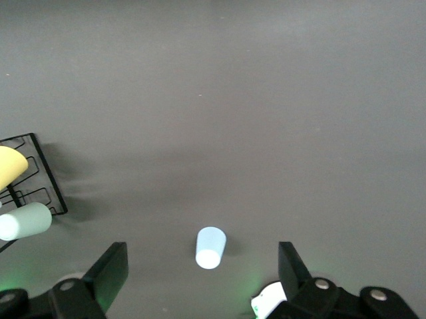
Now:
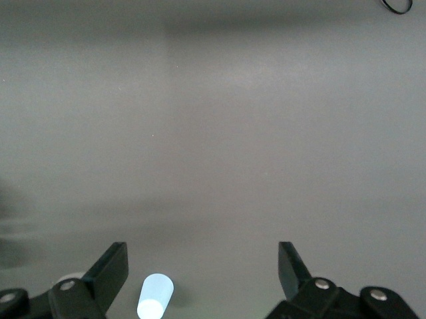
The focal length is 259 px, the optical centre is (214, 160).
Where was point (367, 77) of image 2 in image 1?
out of view
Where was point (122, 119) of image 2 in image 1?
[168, 80]
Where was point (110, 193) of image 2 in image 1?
[162, 154]
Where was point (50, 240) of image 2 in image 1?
[112, 198]
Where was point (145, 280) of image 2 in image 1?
[199, 232]
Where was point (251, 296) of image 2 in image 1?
[298, 246]
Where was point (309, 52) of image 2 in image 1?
out of view
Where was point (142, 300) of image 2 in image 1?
[199, 250]
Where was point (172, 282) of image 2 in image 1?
[224, 234]
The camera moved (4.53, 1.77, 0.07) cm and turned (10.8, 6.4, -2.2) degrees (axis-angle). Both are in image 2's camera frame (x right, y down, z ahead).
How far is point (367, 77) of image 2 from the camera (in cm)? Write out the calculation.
Match in image 1: out of view, so can't triangulate
Depth by eye ~ 55.9 cm
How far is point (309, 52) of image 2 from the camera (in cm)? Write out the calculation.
Match in image 1: out of view, so can't triangulate
Depth by eye ~ 54.8 cm
